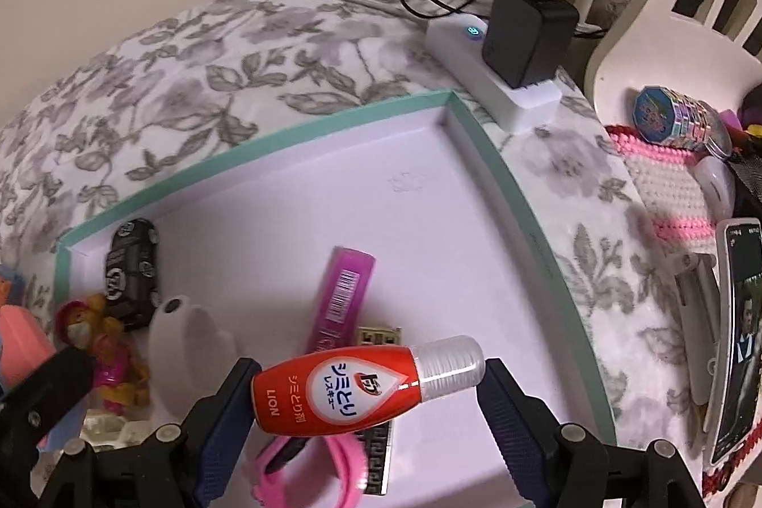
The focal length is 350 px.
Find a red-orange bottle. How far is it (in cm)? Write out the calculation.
Pixel: (341, 390)
Opposite edges: (362, 345), (375, 424)
Size in pixels = √((375 - 362)² + (424 - 345)²) = 80 px
Real size ≈ 2.5 cm
Distance = focal length · real size / size in pixels = 350 · 2.5 / 80 = 10.9 cm
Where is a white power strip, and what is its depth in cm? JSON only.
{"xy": [454, 39], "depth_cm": 21.3}
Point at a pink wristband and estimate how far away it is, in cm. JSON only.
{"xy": [350, 462], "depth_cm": 12.8}
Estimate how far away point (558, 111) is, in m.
0.221
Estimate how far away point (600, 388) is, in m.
0.134
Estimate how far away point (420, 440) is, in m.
0.157
